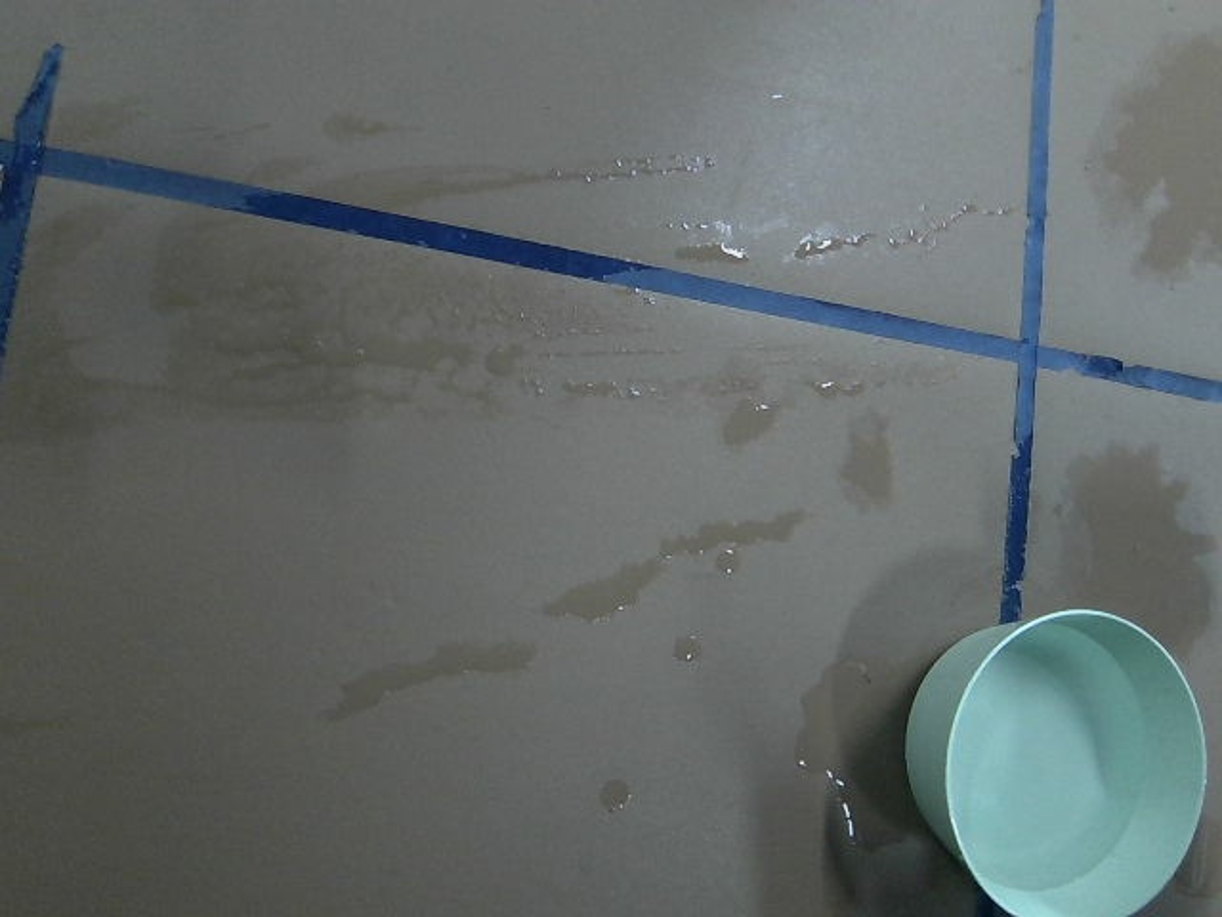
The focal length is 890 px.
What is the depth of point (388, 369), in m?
0.319
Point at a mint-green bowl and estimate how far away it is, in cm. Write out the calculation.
Position in the image: (1058, 736)
Edge pixels: (907, 763), (1205, 763)
Size in pixels = 1205 − 907 = 298 px
Physical size ≈ 11.9 cm
Distance from the camera = focal length × physical size / size in pixels = 890 × 11.9 / 298 = 35.5 cm
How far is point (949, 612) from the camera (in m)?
0.374
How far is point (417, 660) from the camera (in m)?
0.315
